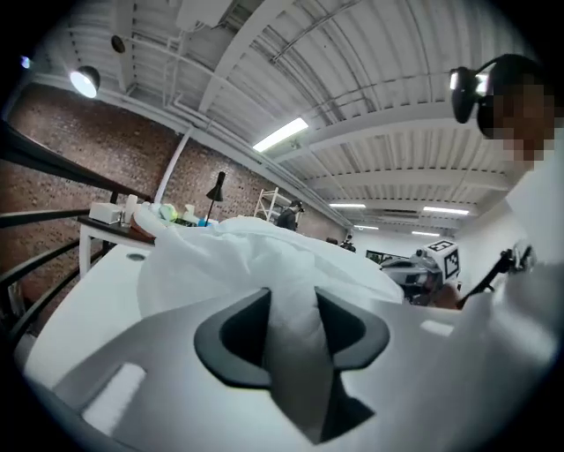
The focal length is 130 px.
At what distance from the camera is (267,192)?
10.921 ft

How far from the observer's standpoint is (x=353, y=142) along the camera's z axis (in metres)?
2.208

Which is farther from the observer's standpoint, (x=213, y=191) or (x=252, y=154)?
(x=252, y=154)

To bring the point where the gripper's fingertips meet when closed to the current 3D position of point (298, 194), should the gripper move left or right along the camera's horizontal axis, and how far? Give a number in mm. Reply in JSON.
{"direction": "right", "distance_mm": 392}

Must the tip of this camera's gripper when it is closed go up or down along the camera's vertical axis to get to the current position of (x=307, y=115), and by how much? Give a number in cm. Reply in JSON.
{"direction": "up", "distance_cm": 188.9}

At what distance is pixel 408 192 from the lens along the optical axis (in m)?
2.967

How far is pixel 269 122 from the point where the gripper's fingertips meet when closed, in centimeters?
294.3

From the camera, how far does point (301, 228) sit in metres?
4.677

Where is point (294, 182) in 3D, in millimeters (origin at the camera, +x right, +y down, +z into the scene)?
(252, -1237, 3933)

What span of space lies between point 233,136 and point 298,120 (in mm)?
1594

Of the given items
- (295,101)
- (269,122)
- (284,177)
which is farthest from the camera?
(284,177)

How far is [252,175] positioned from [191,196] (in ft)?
5.144

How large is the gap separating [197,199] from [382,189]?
4790mm

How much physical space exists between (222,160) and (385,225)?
616.2 centimetres

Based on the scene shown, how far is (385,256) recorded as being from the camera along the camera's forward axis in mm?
4695

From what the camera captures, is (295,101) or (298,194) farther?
(298,194)

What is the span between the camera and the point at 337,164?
306.1cm

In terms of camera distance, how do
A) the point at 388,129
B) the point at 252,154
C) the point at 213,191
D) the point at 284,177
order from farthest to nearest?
1. the point at 284,177
2. the point at 252,154
3. the point at 388,129
4. the point at 213,191

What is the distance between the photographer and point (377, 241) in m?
5.038

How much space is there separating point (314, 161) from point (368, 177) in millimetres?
1429

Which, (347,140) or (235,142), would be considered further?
(235,142)

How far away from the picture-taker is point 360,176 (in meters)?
3.043

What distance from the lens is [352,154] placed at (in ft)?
8.282

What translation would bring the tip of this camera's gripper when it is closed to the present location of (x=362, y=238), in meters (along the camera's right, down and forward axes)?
(3.419, 0.657, 5.394)

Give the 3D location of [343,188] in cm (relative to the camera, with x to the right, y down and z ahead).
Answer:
(183.8, -112.0, 405.2)

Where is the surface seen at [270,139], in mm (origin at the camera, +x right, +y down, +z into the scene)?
(-263, -1351, 1927)

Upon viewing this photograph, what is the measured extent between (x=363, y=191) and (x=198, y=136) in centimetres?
467.7
